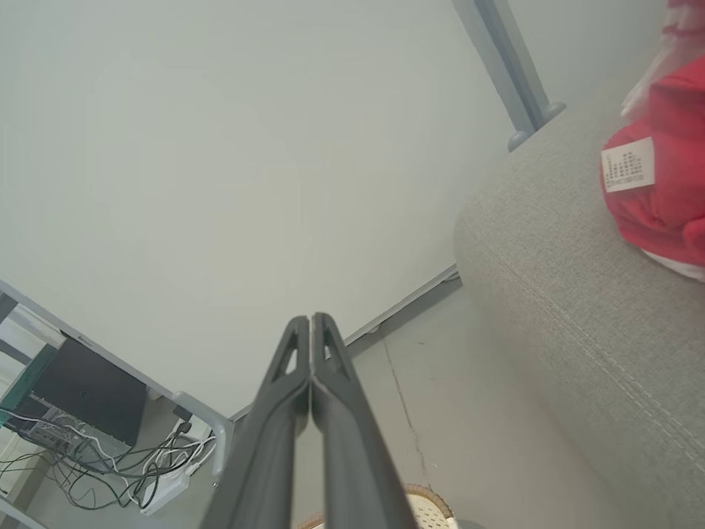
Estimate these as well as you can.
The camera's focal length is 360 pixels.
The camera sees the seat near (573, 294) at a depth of 28 cm.
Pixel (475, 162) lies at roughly 74 cm from the camera.
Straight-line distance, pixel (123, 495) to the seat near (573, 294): 153 cm.
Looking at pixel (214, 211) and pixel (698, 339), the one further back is pixel (214, 211).
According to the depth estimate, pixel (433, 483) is 58 cm from the camera.
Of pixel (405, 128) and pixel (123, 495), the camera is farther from pixel (123, 495).
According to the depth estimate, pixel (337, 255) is 77 cm from the camera.
